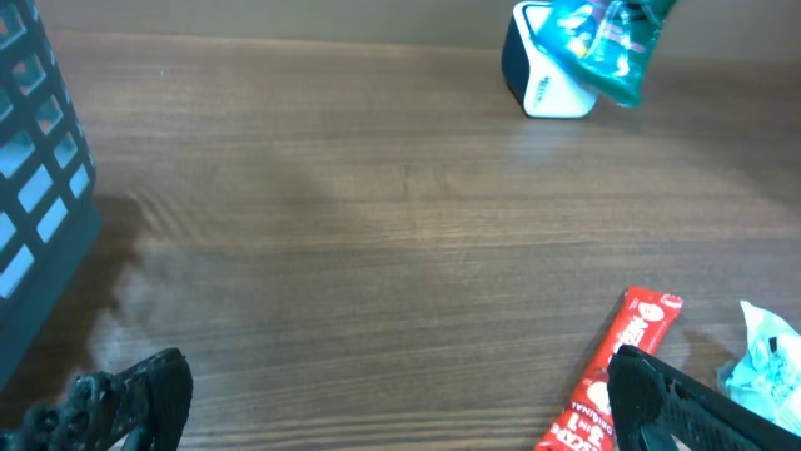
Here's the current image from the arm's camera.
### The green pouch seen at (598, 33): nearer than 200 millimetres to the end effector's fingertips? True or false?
false

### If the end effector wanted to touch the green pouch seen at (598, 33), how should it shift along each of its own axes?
right 199 millimetres, up 68 millimetres and forward 385 millimetres

